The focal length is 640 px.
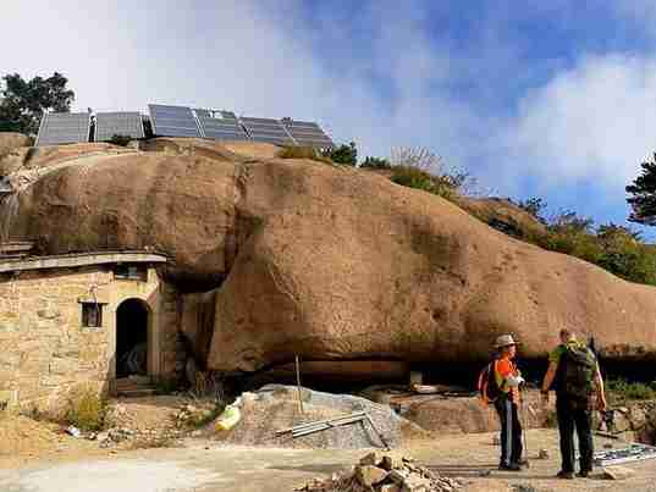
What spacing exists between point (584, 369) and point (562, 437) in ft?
2.63

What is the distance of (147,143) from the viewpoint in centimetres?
2064

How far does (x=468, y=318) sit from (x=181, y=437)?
5.40 m

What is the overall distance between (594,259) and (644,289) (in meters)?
2.64

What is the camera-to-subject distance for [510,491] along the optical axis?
6474mm

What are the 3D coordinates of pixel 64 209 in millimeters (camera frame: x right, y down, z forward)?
(-5996, -833, 14432)

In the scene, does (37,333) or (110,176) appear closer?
(37,333)

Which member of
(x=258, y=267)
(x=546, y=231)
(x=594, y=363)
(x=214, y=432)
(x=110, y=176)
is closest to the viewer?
(x=594, y=363)

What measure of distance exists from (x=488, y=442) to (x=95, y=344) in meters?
7.53

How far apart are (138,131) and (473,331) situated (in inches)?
572

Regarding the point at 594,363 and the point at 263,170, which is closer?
the point at 594,363

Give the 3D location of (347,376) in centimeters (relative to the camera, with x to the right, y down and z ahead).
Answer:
(38, 257, 1248)

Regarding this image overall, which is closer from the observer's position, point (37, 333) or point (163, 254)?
point (37, 333)

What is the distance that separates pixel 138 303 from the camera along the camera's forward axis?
626 inches

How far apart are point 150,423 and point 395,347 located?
4604 mm

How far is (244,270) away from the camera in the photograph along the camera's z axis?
12358 mm

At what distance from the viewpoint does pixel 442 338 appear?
457 inches

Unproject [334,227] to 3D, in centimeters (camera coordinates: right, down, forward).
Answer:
(12, -37, 1266)

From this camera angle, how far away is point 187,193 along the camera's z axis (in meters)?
14.1

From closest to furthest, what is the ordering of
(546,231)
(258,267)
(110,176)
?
(258,267), (110,176), (546,231)

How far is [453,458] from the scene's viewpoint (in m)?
8.44

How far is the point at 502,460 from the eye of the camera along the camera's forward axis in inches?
295

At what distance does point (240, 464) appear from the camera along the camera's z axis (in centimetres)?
821
